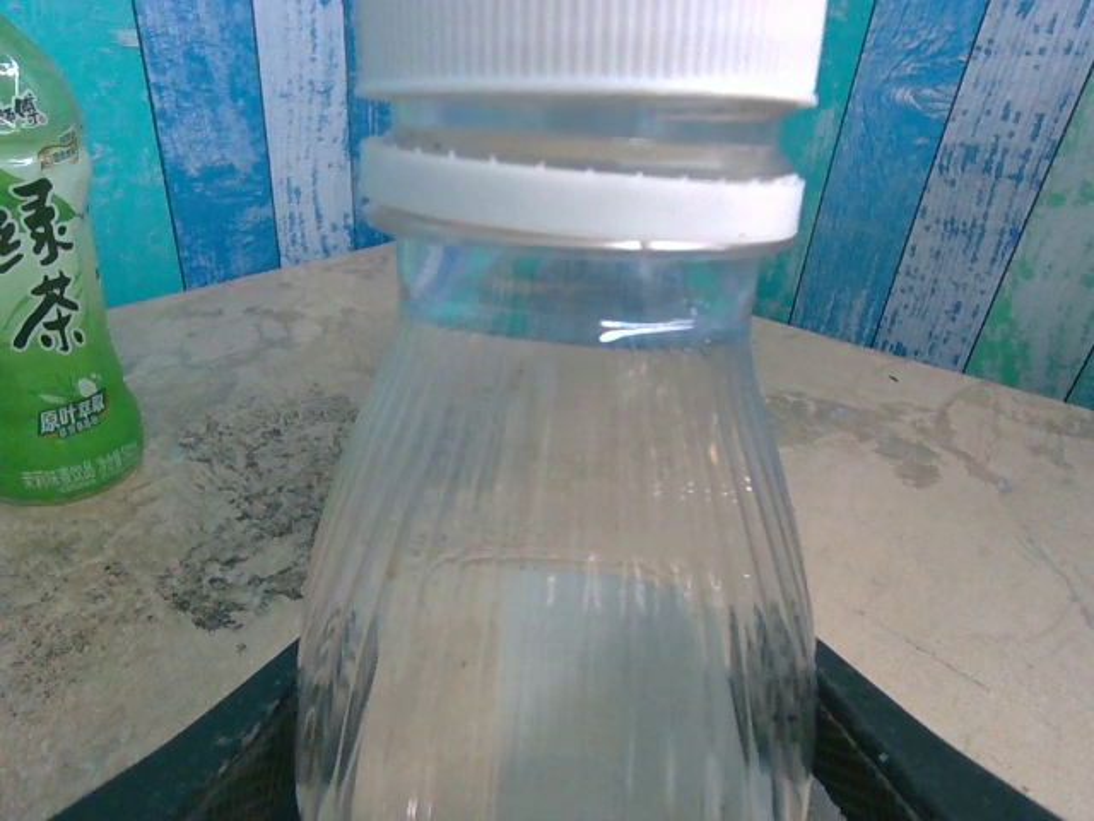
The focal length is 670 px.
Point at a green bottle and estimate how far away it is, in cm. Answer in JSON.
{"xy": [70, 418], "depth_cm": 28.1}
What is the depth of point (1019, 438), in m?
0.456
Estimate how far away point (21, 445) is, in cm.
27.6
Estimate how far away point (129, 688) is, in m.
0.219
